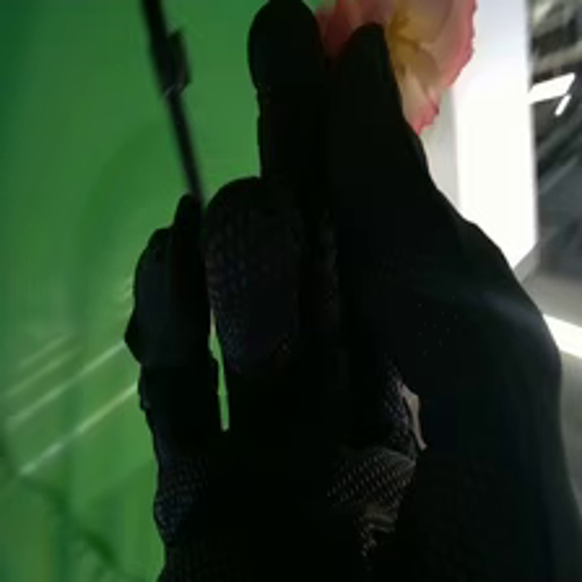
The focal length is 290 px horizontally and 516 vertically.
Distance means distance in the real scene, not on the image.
How far off is the point at (162,71) from the point at (167,79)?
Answer: 0.006m
How far is the point at (175,48) from me, looking through this camera?
A) 0.574m
B) 1.115m
C) 0.295m
Answer: C
Need depth of the point at (162,71) from the camera.
A) 0.149m
B) 0.076m
C) 0.293m
Answer: C
Estimate the camera's range to the point at (167,79).
A) 0.130m
B) 0.294m
C) 0.195m
Answer: B
